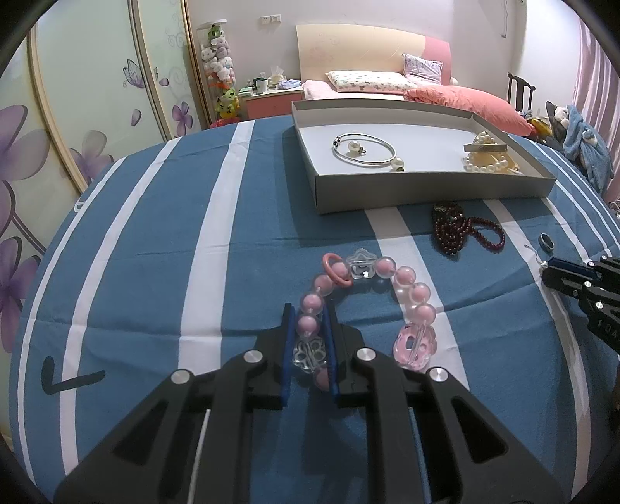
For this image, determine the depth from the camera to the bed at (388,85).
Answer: The camera is separated from the bed at (388,85) by 1353 mm.
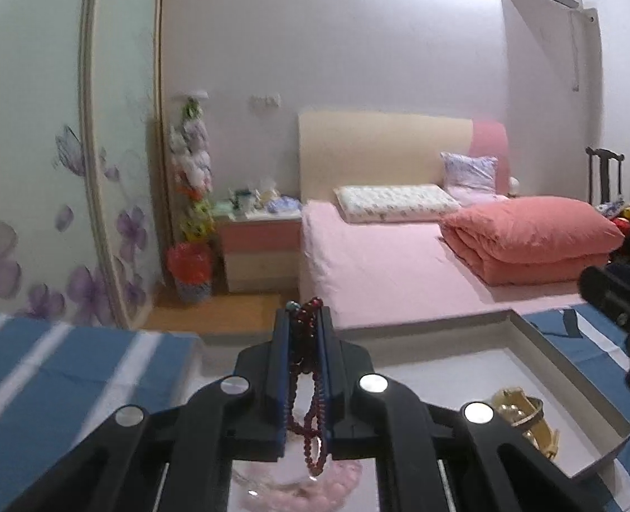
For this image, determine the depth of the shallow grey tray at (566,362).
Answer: The camera is separated from the shallow grey tray at (566,362) by 234 mm.
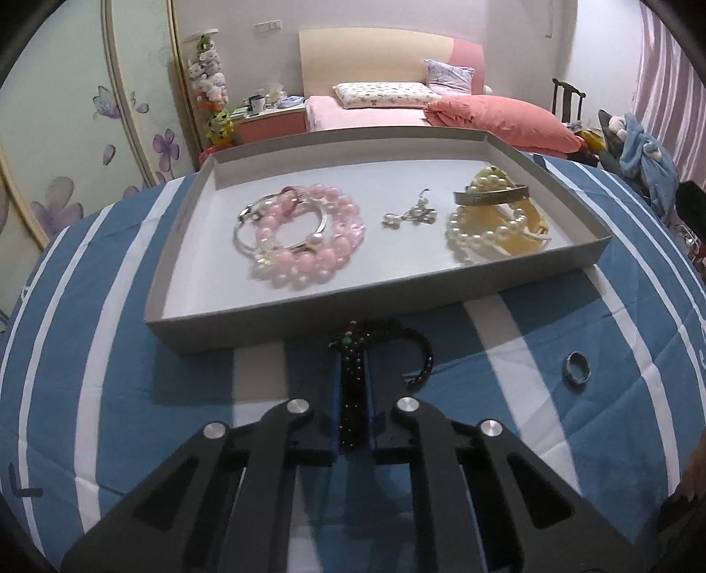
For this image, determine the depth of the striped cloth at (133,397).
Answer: The camera is separated from the striped cloth at (133,397) by 108 mm.
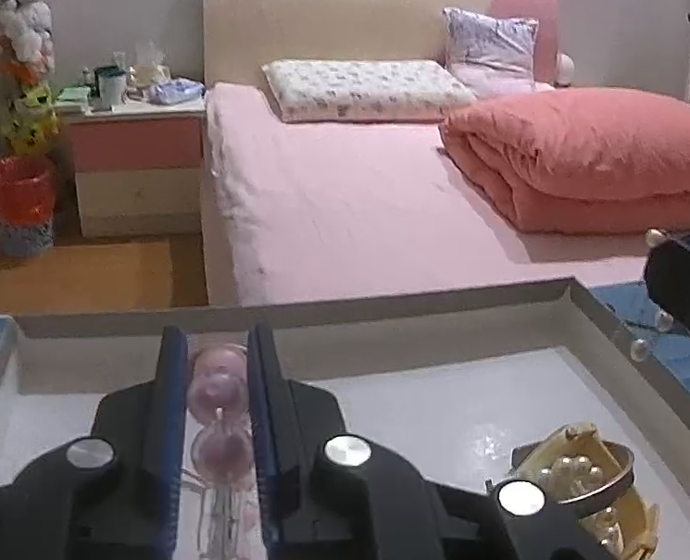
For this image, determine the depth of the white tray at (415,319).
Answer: The camera is separated from the white tray at (415,319) by 312 mm.
